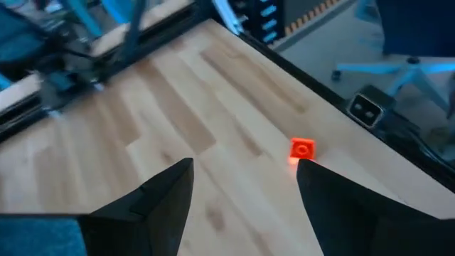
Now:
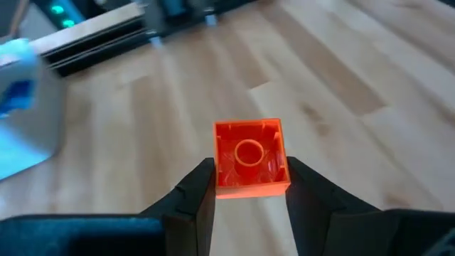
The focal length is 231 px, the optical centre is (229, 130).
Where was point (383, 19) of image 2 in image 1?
[221, 68]
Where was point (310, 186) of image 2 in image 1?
on the gripper
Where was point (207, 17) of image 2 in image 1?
[94, 85]
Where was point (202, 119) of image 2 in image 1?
[92, 177]
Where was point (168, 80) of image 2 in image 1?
[66, 148]
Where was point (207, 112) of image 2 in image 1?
[96, 170]
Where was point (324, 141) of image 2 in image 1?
hidden
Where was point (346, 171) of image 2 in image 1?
hidden
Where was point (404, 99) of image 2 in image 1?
[226, 134]
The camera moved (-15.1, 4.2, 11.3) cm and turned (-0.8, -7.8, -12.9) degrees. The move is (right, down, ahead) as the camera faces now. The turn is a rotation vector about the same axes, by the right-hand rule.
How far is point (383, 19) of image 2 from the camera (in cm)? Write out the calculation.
Match in image 1: (221, 68)
Lens distortion: small
Corrected for the turn = (221, 68) rotated by (0.8, 7.8, 12.9) degrees = (267, 67)
Parallax in x = 267 − 383 = -116 px
Pixels from centre = 267 − 229 = 38 px
Depth = (focal length × move right − pixels from centre × move ahead) / parallax = (231 × (-15.1) − 38 × 11.3) / (-116) = (-3488.1 − 429.4) / (-116) = -3917.5 / (-116) = 33.8 cm
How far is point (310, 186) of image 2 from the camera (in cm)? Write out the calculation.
Match in image 1: it moves with the camera, so can't triangulate
Depth ≈ 7.6 cm
